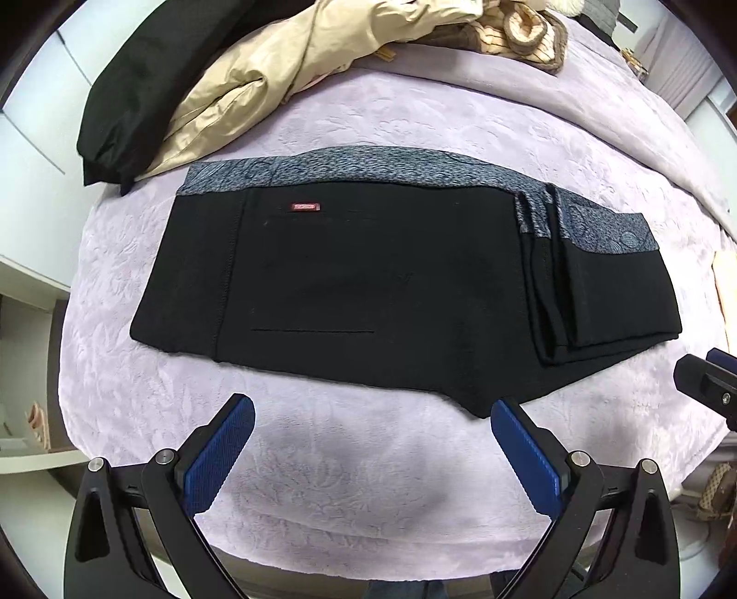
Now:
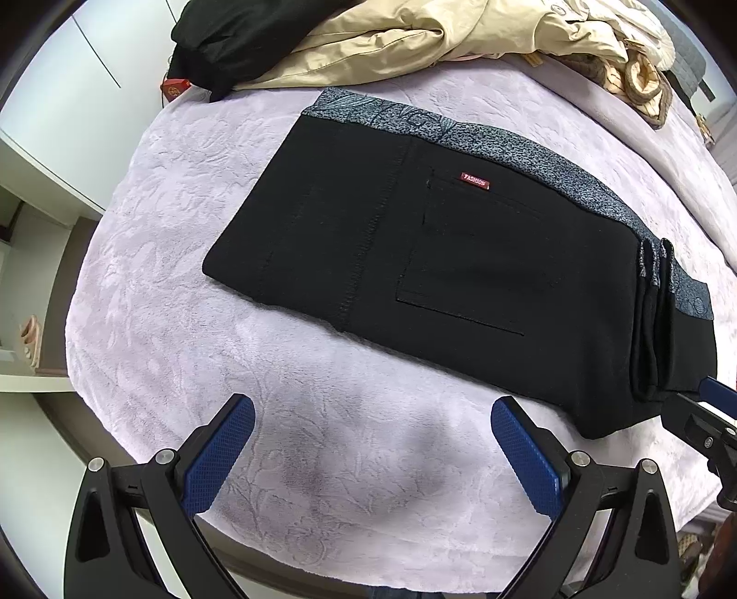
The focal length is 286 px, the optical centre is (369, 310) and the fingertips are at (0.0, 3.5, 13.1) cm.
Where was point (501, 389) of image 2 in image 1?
[364, 385]
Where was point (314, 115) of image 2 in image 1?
[183, 194]
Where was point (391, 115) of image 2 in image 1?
[235, 174]
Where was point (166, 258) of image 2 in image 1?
[111, 333]
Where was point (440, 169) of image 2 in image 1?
[274, 208]
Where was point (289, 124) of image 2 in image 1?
[170, 206]
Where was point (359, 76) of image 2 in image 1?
[216, 143]
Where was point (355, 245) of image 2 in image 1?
[216, 295]
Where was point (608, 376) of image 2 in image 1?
[487, 351]
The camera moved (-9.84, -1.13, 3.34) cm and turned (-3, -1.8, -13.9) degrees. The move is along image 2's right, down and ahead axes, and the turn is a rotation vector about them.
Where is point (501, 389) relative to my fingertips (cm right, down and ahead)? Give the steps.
Match in image 1: (364, 385)
Lens distortion: too large to triangulate
Depth ≈ 16.7 cm
Right of the camera ≈ 8.6 cm
Down from the camera ≈ 5.2 cm
From the fingertips = (right, down, depth) − fingertips = (8.6, 5.2, 16.7) − (0.0, 3.5, 13.1) = (8.6, 1.7, 3.6) cm
Between the fingers? no
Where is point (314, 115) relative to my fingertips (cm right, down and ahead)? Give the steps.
Match in image 1: (183, 194)
Lens distortion: too large to triangulate
Depth ≈ 18.4 cm
Right of the camera ≈ -4.3 cm
Down from the camera ≈ -15.3 cm
From the fingertips = (right, down, depth) − fingertips = (-4.3, -15.3, 18.4) − (0.0, 3.5, 13.1) = (-4.3, -18.8, 5.3) cm
Between the fingers? no
